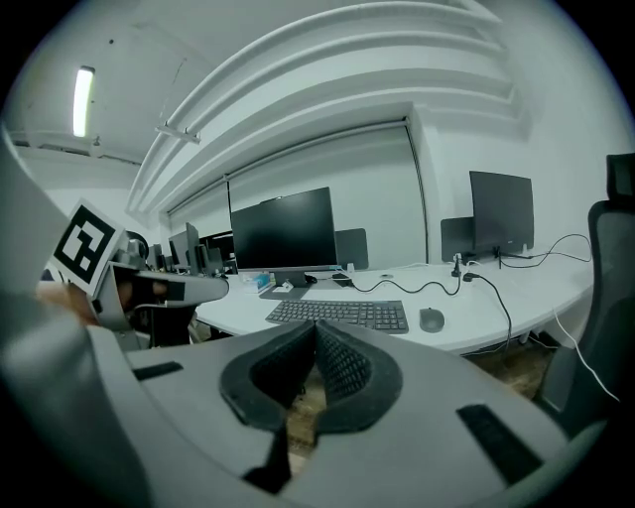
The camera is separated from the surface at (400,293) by fifty-two centimetres.
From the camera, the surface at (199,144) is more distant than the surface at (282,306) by fifty-one centimetres.
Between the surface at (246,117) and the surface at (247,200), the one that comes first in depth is the surface at (246,117).
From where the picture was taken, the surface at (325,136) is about one hundred centimetres away.
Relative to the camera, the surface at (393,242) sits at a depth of one hundred one centimetres.
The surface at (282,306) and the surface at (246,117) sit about one hundred thirty-seven centimetres from each other.
